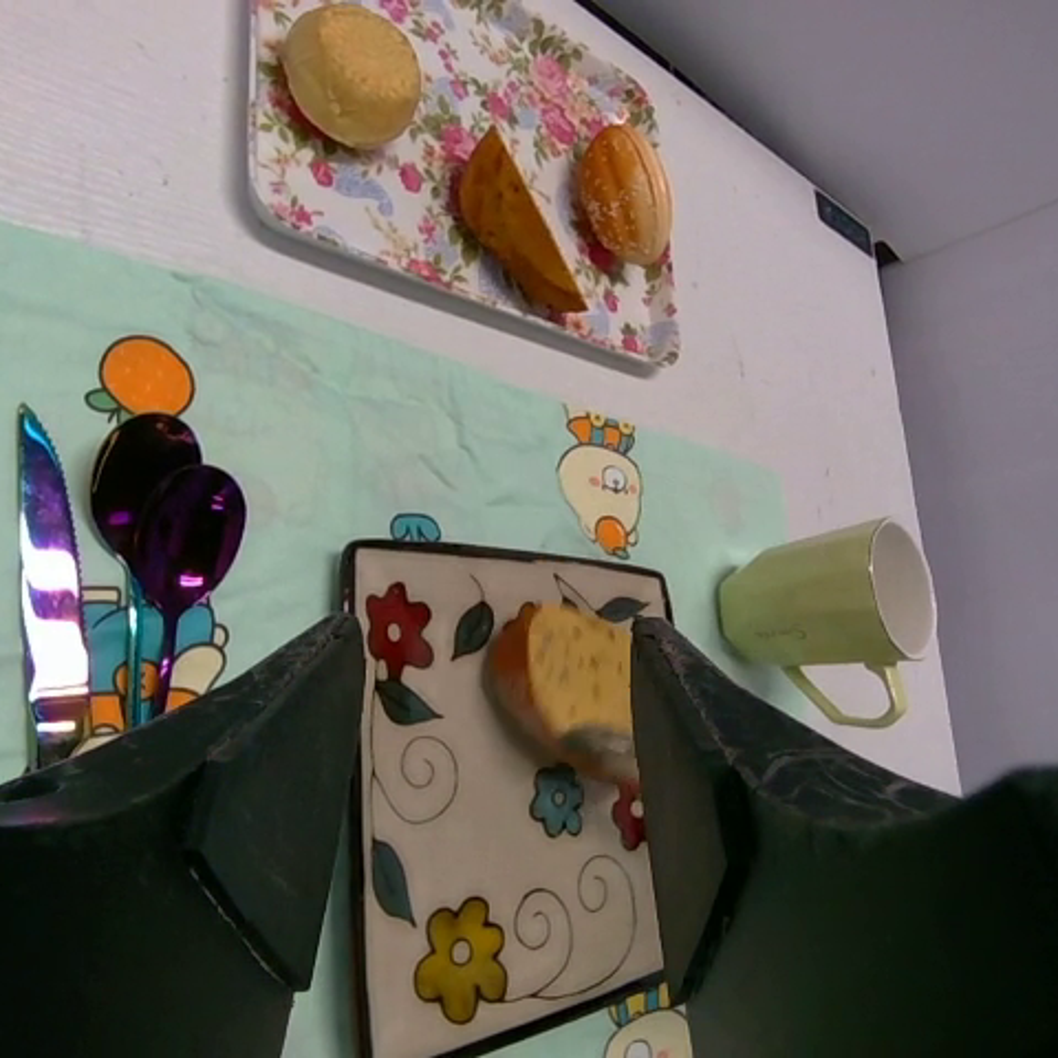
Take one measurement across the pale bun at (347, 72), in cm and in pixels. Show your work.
Actual size ≈ 6.3 cm
Opposite edges: (284, 41), (415, 106)
Apparent size = sqrt((415 - 284)^2 + (106 - 41)^2) = 146 px
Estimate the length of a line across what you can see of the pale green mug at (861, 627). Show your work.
Actual size ≈ 11.3 cm
Opposite edges: (748, 658), (935, 608)
Apparent size = sqrt((935 - 748)^2 + (658 - 608)^2) = 194 px
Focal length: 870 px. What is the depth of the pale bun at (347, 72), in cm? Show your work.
Distance from the camera = focal length * actual size / apparent size = 870 * 6.3 / 146 = 37.5 cm
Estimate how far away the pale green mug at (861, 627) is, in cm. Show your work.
Distance from the camera = focal length * actual size / apparent size = 870 * 11.3 / 194 = 50.7 cm
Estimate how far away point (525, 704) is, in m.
0.390
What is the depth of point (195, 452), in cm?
31.8
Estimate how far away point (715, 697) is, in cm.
10.2
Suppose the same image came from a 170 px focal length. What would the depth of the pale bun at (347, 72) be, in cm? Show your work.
Distance from the camera = focal length * actual size / apparent size = 170 * 6.3 / 146 = 7.3 cm
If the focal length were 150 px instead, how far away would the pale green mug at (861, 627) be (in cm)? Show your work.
Distance from the camera = focal length * actual size / apparent size = 150 * 11.3 / 194 = 8.7 cm
